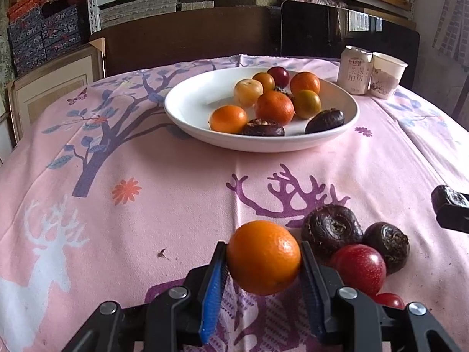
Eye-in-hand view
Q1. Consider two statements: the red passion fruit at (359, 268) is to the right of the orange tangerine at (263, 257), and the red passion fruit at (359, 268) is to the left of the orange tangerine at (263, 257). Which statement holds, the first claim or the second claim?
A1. the first claim

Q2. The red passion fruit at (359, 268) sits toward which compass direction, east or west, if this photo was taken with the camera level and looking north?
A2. east

